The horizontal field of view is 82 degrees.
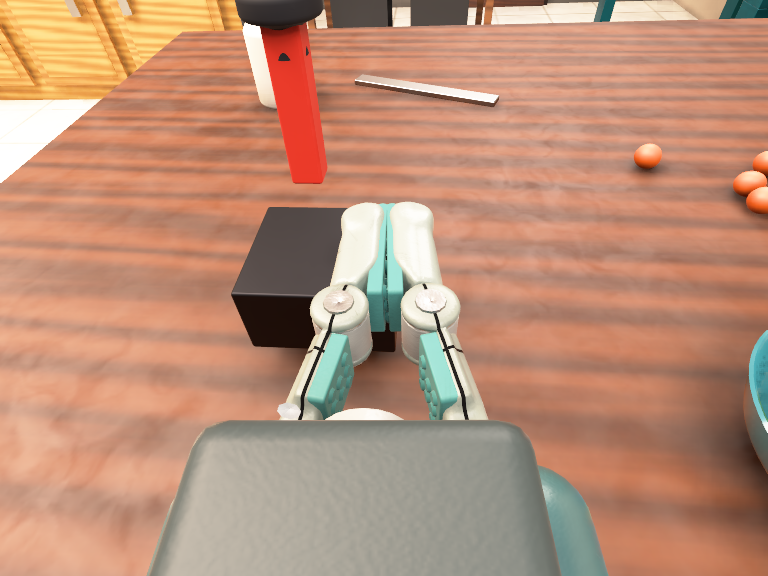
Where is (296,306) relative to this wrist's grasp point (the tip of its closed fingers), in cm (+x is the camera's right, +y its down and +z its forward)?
(-5.5, 2.2, 15.1)

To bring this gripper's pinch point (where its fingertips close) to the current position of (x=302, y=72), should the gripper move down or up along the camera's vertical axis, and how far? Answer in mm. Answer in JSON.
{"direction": "up", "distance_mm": 91}

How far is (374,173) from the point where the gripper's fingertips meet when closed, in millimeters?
403

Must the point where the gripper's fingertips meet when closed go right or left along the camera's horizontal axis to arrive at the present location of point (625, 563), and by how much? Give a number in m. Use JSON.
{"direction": "right", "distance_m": 0.127}

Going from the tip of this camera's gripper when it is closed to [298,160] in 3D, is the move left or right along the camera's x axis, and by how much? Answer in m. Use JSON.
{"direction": "left", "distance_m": 0.048}

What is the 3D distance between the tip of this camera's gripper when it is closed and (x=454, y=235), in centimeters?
31.3

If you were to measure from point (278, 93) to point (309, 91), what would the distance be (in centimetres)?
1.5

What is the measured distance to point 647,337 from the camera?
0.332m

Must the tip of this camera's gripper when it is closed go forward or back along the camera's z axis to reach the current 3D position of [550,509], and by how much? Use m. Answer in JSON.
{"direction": "back", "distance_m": 0.066}

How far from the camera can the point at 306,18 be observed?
7.42 inches

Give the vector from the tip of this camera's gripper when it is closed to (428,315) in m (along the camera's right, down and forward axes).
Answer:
(0.008, 0.016, -0.028)

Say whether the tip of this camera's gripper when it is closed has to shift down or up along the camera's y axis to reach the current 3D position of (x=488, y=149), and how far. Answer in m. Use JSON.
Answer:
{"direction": "up", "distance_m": 0.156}

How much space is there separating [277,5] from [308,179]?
8.7 cm

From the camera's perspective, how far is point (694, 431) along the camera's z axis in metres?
0.280

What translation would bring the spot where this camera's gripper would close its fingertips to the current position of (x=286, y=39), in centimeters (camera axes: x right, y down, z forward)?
(-4.5, -10.1, 7.8)

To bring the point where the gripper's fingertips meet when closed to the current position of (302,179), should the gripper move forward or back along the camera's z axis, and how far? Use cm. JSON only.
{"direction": "forward", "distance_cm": 12.9}

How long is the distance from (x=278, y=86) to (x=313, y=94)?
1.8cm

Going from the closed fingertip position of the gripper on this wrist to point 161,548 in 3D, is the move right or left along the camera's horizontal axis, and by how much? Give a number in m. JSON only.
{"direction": "left", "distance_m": 0.018}

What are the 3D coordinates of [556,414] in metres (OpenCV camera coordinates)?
(0.115, 0.084, 0.292)

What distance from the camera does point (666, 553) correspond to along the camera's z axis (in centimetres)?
23.5
